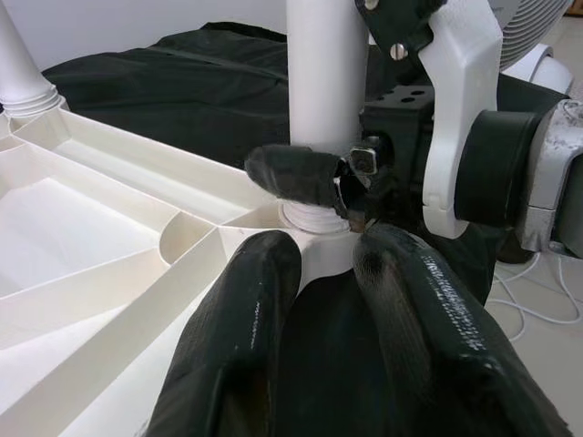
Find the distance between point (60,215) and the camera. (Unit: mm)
261 mm

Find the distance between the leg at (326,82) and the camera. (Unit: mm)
155 mm

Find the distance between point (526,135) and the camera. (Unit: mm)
126 mm

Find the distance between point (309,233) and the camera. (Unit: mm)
195 mm

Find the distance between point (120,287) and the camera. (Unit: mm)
190 mm

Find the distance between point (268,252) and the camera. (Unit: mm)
83 mm

